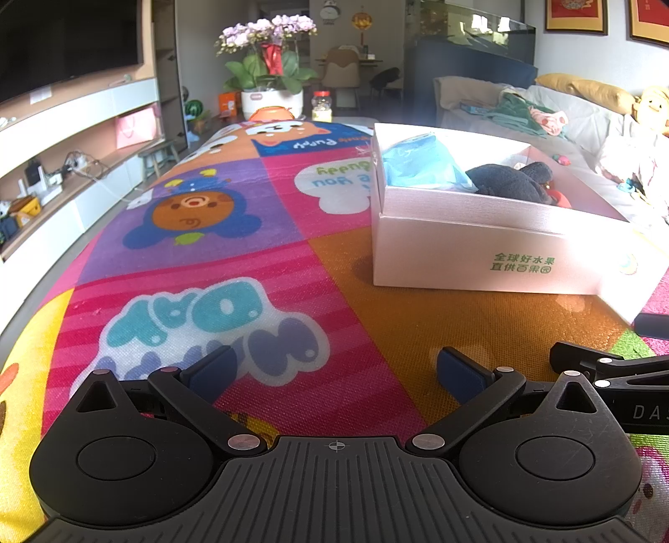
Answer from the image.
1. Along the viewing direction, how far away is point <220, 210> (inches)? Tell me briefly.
Point <220, 210> sits 11.3 inches from the camera.
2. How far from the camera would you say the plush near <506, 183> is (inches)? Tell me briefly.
Along the camera's viewing axis, the plush near <506, 183> is 7.2 inches out.
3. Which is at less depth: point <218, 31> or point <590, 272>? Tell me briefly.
Measured from the camera, the closer of point <218, 31> and point <590, 272> is point <590, 272>.
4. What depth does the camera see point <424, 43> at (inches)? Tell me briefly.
The estimated depth of point <424, 43> from the camera is 63.7 inches.
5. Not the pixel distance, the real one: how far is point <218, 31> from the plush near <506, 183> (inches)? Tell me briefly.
The vector from point <218, 31> to the plush near <506, 183> has a length of 179.4 inches.
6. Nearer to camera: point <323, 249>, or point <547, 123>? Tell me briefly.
The nearer to the camera, of point <323, 249> and point <547, 123>, is point <323, 249>.
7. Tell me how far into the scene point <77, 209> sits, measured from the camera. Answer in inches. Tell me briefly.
The camera sees point <77, 209> at a depth of 49.2 inches.
